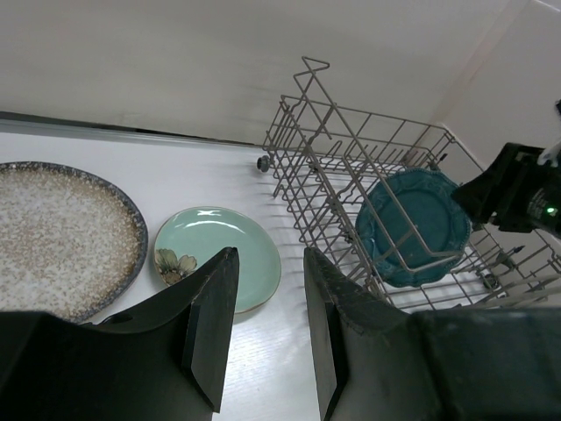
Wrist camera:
tool tip to the speckled beige plate at pixel (74,232):
42.9 centimetres
left or right the mint green plate at pixel (195,232):
Left
